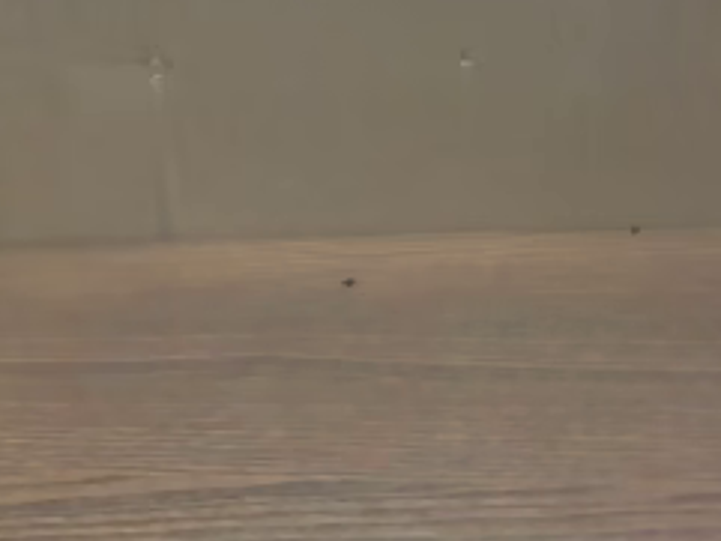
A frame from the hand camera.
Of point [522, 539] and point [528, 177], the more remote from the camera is point [528, 177].
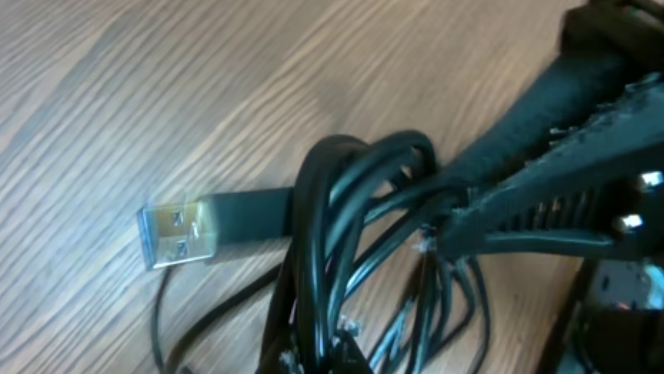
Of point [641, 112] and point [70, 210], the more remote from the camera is point [70, 210].
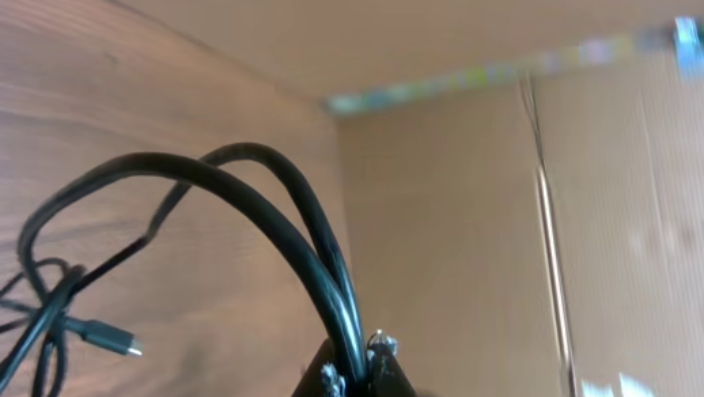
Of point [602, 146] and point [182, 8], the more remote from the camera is point [602, 146].
